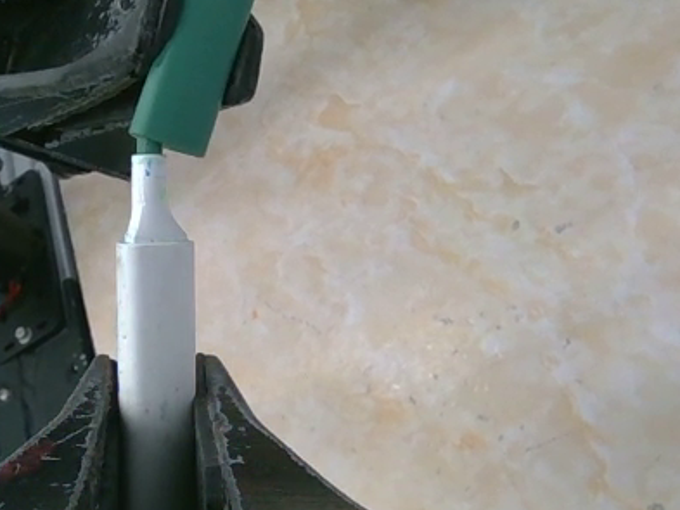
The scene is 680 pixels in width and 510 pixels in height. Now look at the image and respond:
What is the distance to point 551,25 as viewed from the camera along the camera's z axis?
1.701 feet

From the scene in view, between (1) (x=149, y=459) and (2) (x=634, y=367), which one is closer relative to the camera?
(1) (x=149, y=459)

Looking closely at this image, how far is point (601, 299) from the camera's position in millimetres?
416

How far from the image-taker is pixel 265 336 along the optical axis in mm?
487

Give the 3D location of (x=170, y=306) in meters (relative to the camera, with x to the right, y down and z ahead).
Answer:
(-0.026, 0.008, 0.112)

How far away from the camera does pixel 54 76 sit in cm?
12.8

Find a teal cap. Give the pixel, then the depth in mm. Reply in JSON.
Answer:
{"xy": [196, 47], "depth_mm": 114}

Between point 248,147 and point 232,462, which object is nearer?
point 232,462

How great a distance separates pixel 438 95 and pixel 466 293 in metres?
0.152

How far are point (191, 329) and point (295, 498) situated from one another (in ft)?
0.136

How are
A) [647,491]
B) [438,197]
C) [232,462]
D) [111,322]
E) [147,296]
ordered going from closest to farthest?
1. [232,462]
2. [147,296]
3. [647,491]
4. [438,197]
5. [111,322]

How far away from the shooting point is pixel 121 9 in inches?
4.59

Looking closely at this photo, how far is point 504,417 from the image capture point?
405 millimetres

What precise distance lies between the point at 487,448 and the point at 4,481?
34.8 cm

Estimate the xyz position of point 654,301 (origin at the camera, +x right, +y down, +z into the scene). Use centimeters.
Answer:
(15.1, 2.3, 40.6)

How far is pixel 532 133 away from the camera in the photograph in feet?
1.582

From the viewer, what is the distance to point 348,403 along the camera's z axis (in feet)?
1.448

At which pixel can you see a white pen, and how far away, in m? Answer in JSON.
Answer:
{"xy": [154, 298], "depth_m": 0.111}

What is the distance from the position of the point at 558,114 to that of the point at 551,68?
0.037m
